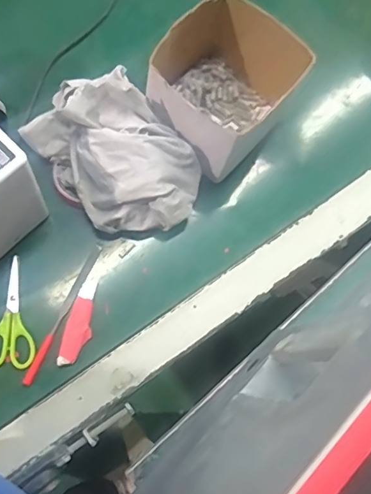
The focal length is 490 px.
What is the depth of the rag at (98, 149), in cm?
56.7
